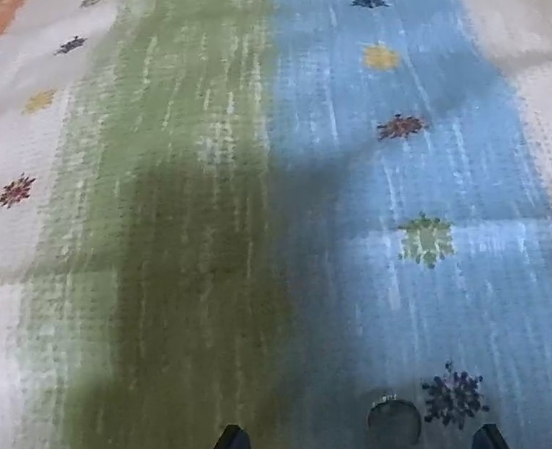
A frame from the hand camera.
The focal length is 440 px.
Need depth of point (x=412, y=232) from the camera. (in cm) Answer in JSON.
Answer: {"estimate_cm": 15.9}
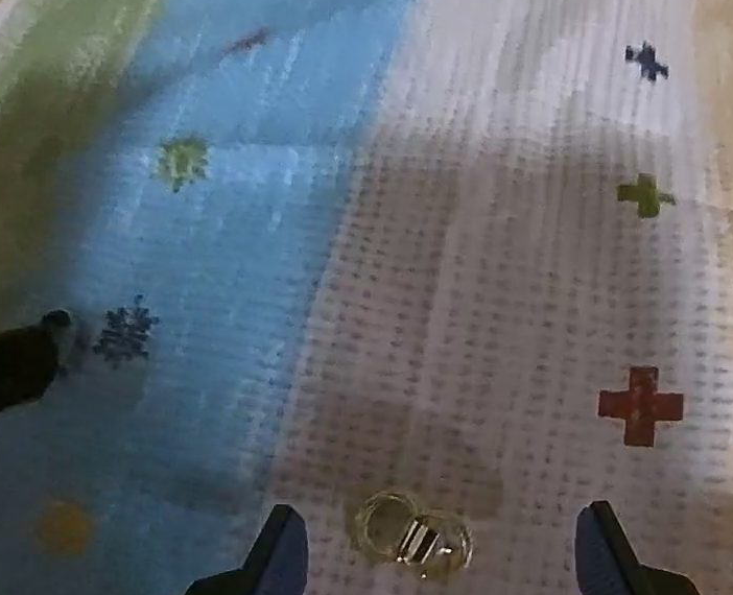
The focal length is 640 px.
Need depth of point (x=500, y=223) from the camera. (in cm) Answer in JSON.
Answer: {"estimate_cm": 16.7}
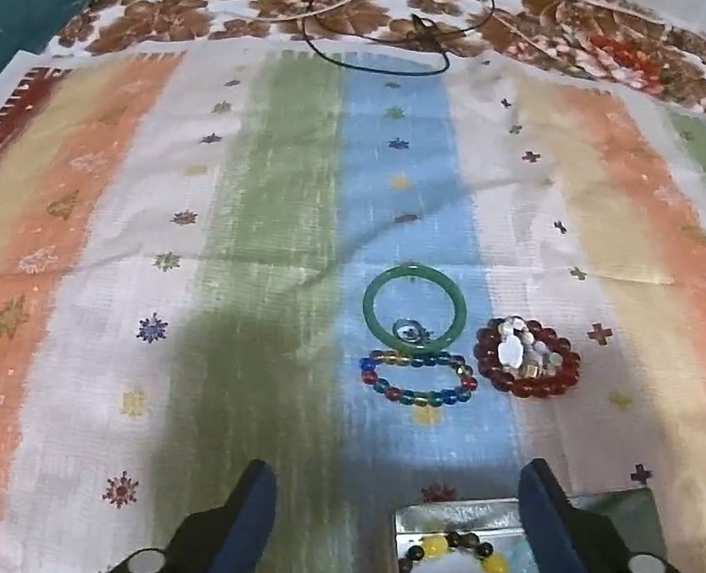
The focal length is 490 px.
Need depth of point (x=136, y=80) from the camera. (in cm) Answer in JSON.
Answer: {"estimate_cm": 55.0}
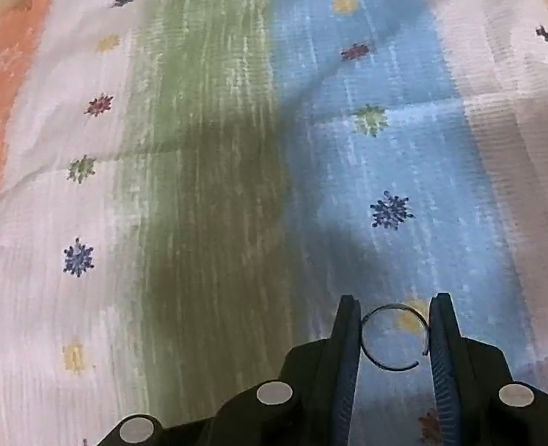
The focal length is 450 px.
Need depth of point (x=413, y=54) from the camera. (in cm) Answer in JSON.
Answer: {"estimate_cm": 27.3}
